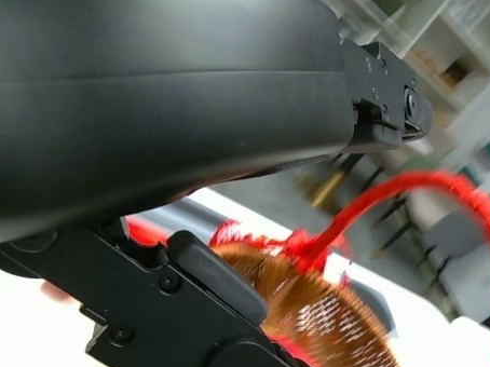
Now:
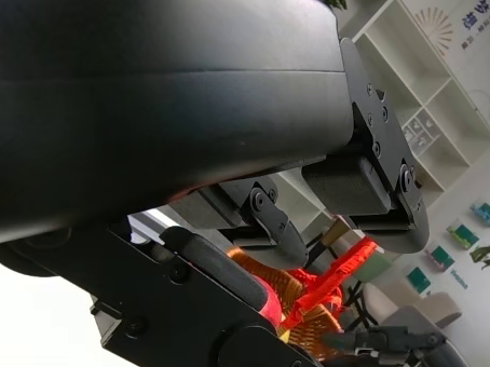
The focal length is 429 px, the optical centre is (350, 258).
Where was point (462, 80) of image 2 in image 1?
out of view
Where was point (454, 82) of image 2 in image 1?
out of view
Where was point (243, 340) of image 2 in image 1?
on the gripper
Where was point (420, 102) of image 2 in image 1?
out of view
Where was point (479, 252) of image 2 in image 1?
out of view
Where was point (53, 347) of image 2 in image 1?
out of view
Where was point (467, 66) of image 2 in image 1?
out of view
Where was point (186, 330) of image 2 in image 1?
on the gripper
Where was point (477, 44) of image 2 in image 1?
out of view
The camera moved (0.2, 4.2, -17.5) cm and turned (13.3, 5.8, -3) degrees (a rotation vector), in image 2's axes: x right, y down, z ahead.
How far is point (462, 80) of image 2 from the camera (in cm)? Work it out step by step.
Match in image 1: out of view, so can't triangulate
Estimated depth ≈ 362.1 cm
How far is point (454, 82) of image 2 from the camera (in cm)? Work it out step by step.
Match in image 1: out of view, so can't triangulate
Estimated depth ≈ 363.1 cm
